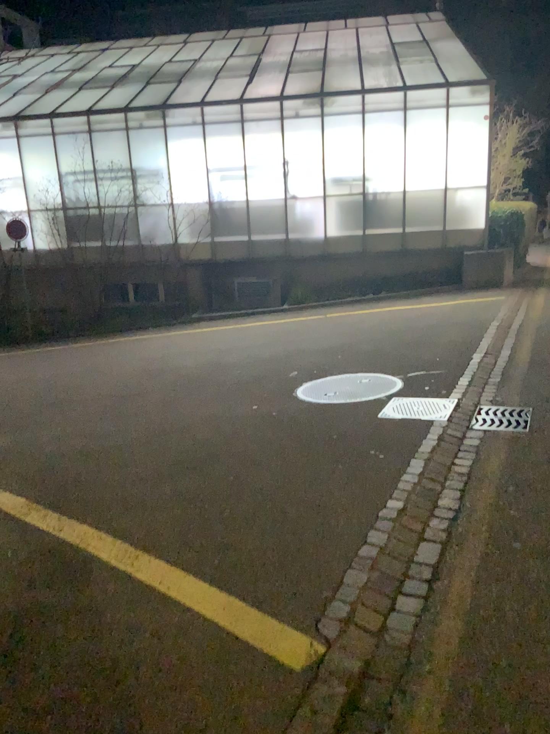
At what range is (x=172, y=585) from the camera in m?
2.61

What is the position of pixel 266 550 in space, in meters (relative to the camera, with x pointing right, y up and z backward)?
(-0.03, -0.88, -2.82)

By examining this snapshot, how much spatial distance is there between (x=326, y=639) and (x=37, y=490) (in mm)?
2380

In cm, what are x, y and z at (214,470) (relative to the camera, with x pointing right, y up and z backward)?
(-37, -71, -389)

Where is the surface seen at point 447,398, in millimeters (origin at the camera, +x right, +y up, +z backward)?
(1386, -317, -4891)

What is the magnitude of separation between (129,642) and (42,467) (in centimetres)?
235

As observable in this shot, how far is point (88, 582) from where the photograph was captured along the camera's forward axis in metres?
2.69

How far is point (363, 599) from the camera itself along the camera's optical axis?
244 centimetres

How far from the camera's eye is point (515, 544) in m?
2.77

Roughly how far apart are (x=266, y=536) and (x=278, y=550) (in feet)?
0.51

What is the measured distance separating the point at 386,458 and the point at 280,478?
69 centimetres

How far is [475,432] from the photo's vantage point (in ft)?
13.8

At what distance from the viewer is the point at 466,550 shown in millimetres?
2764

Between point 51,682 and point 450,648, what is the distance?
1.38 metres

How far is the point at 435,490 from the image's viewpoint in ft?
11.0

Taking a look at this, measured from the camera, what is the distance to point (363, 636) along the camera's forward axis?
224cm

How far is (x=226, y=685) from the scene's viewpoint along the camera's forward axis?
2012mm
